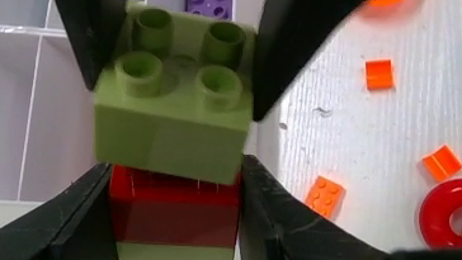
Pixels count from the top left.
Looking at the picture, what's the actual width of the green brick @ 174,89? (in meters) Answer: It's about 0.032 m across.
